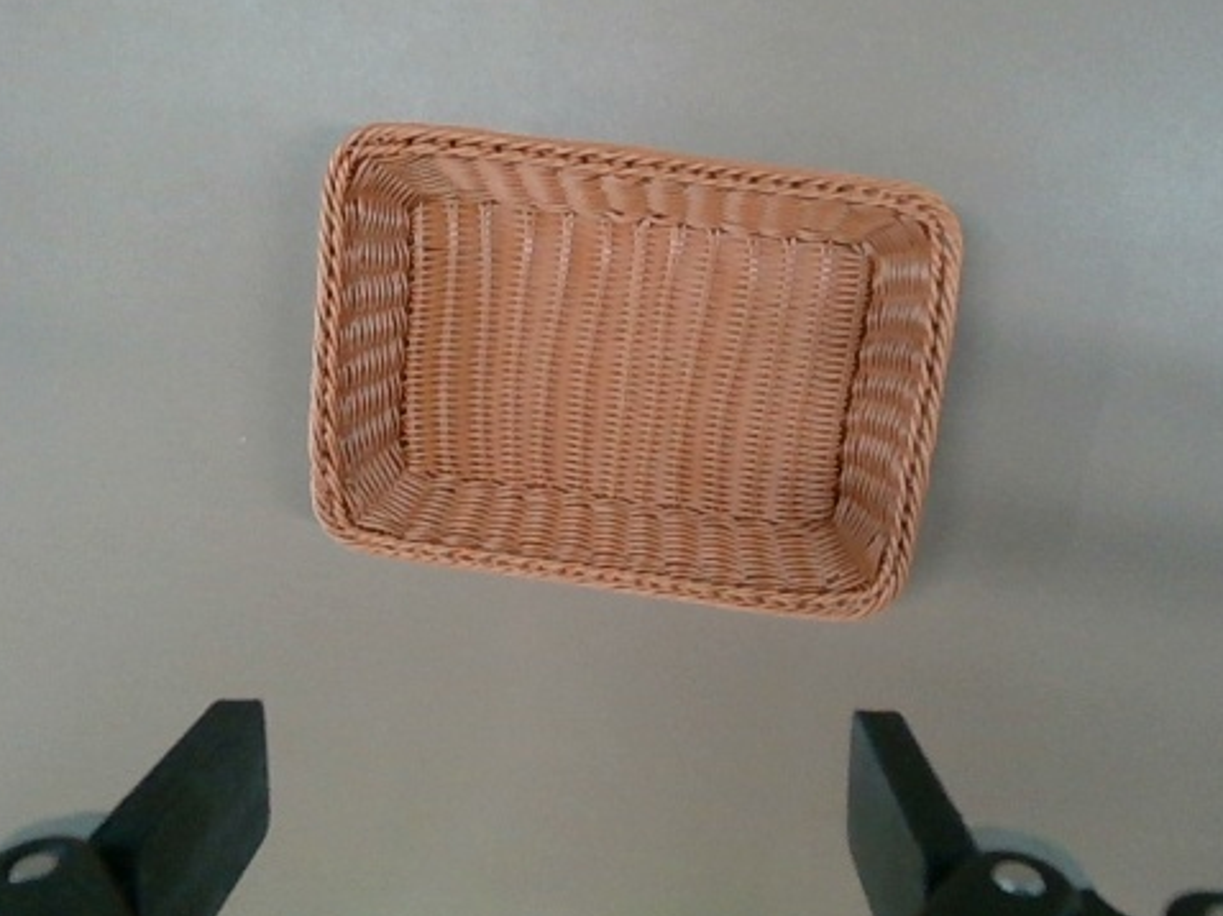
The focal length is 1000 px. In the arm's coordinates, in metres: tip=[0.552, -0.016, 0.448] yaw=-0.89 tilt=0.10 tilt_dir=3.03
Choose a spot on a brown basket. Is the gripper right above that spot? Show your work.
Brown basket: at (610, 367)
Going straight down, the gripper lands at: (660, 373)
Error right in the image ~ -0.030 m
Error up in the image ~ 0.004 m
Image right, in the arm's axes = (cos(yaw), sin(yaw)) = (cos(-0.89), sin(-0.89)) = (0.629, -0.777)
Image up, in the arm's axes = (-sin(yaw), cos(yaw)) = (0.777, 0.629)
Move = error right * image right + error up * image up = -0.030 * (0.629, -0.777) + 0.004 * (0.777, 0.629) = (-0.016, 0.026) m
Goal = tip + move = (0.552, -0.016) + (-0.016, 0.026) = (0.536, 0.010) m
Distance to move = sqrt((-0.016)**2 + 0.026**2) = 0.031 m
Lined up (within 0.02 m)? 0.031 >= 0.02, so no
